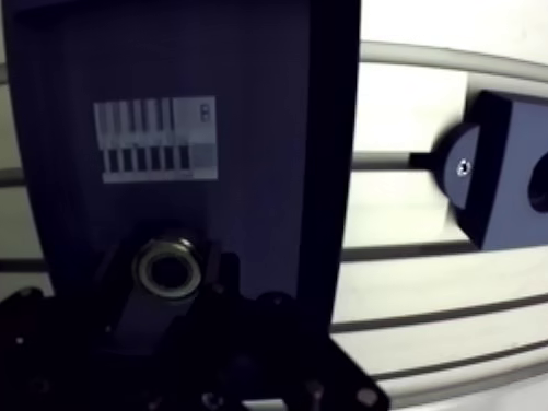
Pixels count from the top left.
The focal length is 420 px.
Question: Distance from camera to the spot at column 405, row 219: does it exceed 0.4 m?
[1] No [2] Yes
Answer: 1

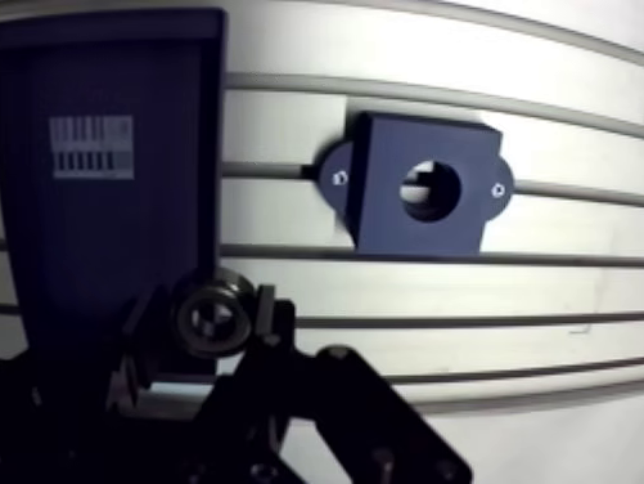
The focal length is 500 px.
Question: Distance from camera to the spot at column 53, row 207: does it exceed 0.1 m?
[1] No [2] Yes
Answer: 2

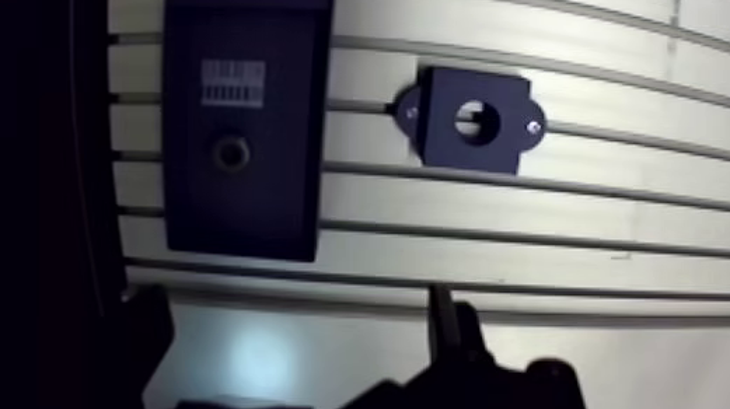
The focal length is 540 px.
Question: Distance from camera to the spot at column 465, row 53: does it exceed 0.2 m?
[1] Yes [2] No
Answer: 1

